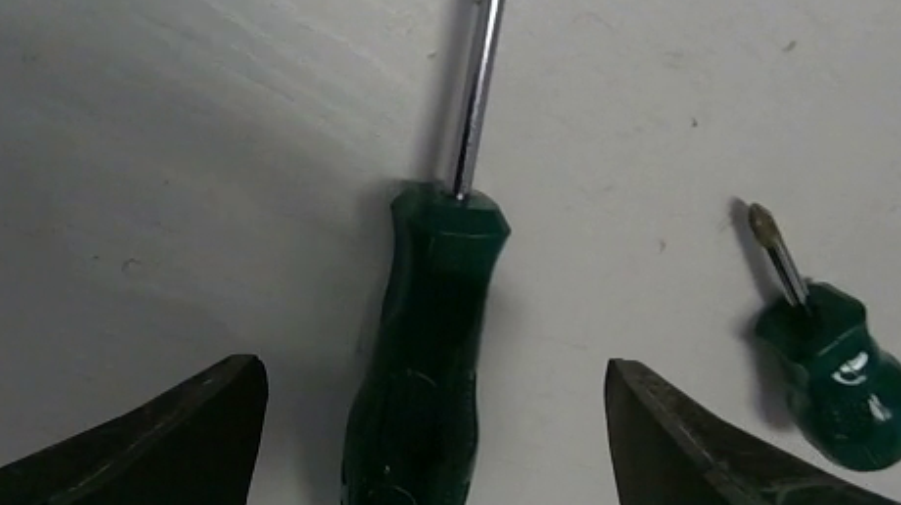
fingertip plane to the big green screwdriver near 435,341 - 1.0 cm
